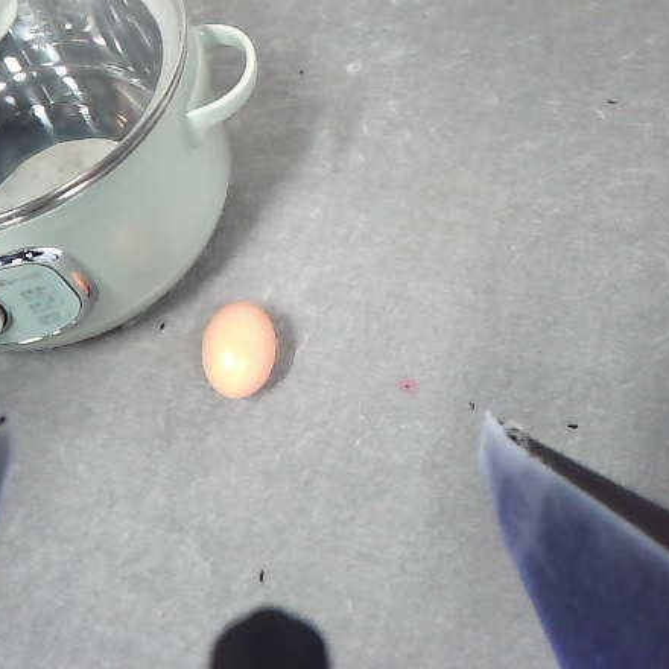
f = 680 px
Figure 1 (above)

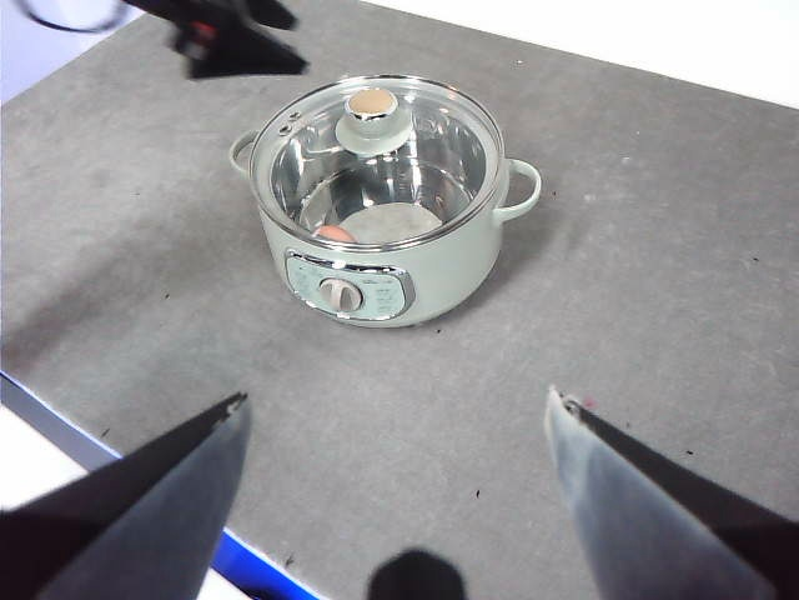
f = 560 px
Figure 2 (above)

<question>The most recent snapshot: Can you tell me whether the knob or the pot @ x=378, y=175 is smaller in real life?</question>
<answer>The knob</answer>
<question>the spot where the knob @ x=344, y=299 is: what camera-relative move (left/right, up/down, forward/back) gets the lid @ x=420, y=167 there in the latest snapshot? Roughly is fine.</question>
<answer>Left: 69 mm, then down: 143 mm, then back: 112 mm</answer>
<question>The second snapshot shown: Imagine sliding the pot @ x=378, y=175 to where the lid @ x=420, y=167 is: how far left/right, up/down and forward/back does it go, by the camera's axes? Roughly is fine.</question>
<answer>Right: 46 mm, then up: 5 mm, then back: 14 mm</answer>
